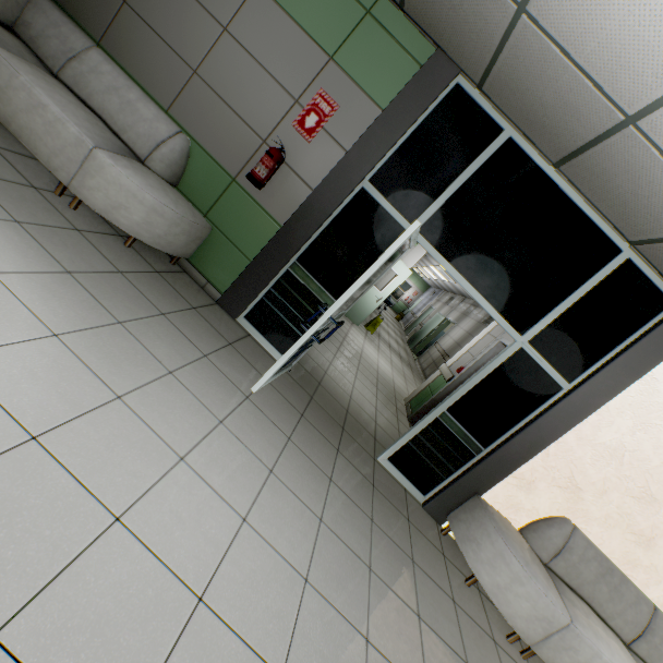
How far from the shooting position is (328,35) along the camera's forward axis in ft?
11.0

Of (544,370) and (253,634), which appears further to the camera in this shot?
(544,370)

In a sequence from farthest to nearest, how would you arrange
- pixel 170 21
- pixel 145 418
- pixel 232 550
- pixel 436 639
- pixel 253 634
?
1. pixel 170 21
2. pixel 436 639
3. pixel 145 418
4. pixel 232 550
5. pixel 253 634

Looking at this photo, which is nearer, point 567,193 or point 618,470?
point 567,193

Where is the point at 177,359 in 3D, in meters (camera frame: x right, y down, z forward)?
(-1.17, 0.21, 2.63)

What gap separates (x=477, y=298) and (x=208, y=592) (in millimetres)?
3237

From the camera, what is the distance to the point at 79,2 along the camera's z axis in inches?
143

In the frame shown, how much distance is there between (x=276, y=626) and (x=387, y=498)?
2.02m

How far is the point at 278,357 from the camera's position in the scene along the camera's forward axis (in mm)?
3978

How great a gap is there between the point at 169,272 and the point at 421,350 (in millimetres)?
13405

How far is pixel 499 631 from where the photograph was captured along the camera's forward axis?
3207mm

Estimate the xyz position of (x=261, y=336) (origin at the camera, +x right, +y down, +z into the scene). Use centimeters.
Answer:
(-80, 6, 397)

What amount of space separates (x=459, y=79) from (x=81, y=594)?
439cm

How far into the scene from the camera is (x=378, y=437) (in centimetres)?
458

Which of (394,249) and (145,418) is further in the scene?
(394,249)

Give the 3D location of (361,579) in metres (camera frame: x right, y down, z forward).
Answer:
(0.20, 1.68, 2.35)

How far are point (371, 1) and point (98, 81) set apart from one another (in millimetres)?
2753

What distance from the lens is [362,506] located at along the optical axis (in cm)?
304

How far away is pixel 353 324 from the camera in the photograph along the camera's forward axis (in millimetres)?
9583

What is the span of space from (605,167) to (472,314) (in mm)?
10411

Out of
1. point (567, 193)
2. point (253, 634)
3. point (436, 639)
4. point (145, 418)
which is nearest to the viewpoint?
point (253, 634)

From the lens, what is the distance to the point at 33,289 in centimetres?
209

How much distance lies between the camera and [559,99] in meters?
2.57
